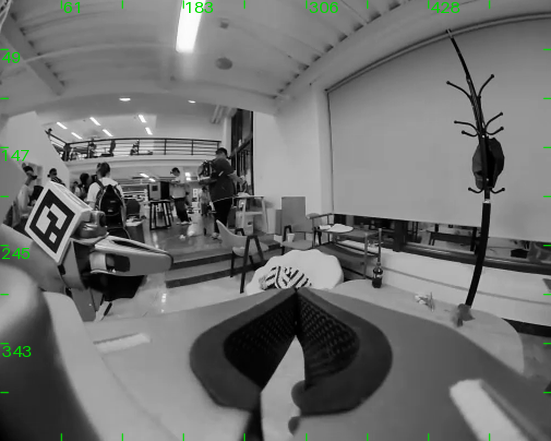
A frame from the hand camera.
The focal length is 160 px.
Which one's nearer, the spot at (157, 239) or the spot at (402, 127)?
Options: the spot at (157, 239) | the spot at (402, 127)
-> the spot at (402, 127)
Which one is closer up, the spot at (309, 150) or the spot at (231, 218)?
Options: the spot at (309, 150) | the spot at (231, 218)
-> the spot at (309, 150)
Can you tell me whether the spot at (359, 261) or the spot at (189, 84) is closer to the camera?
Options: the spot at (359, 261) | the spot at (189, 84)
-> the spot at (359, 261)
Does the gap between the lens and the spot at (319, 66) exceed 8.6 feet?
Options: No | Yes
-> No
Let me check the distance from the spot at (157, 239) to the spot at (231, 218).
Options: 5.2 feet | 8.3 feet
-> 5.2 feet
